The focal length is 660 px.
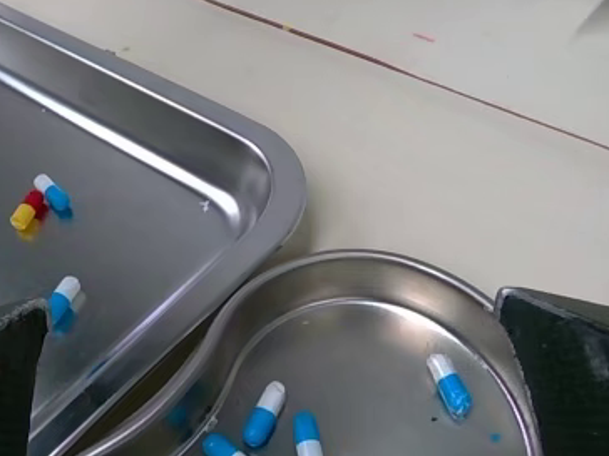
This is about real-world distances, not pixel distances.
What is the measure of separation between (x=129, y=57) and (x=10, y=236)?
0.411 ft

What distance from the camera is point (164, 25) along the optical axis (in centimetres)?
35.5

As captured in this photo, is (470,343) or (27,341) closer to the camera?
(27,341)

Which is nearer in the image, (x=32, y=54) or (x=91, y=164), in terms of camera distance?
(x=91, y=164)

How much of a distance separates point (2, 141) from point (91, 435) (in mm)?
175

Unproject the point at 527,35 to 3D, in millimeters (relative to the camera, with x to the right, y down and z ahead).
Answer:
(107, -93, 341)

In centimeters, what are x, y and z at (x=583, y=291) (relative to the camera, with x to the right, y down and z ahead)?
(9.2, 2.2, 23.1)

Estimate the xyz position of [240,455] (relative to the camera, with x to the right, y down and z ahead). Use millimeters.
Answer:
(-19, 66, 186)

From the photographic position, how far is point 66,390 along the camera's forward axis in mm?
203

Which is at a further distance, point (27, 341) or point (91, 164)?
point (91, 164)

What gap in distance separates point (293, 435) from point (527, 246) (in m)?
0.111

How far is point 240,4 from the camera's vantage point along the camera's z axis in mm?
368

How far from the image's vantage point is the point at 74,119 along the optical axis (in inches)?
11.98

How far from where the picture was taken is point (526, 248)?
0.244 metres

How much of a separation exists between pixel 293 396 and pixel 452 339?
53mm

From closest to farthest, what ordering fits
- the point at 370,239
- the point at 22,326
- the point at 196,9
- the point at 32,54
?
the point at 22,326
the point at 370,239
the point at 32,54
the point at 196,9

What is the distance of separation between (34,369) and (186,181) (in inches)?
7.53

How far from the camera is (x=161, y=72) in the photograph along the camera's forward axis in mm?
323

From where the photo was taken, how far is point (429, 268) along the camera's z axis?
0.217 metres

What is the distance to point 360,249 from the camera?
0.222 meters

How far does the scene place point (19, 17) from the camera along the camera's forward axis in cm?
33.0

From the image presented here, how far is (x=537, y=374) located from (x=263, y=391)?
12.0 centimetres

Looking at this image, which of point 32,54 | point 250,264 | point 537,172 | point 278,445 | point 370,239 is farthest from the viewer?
point 32,54
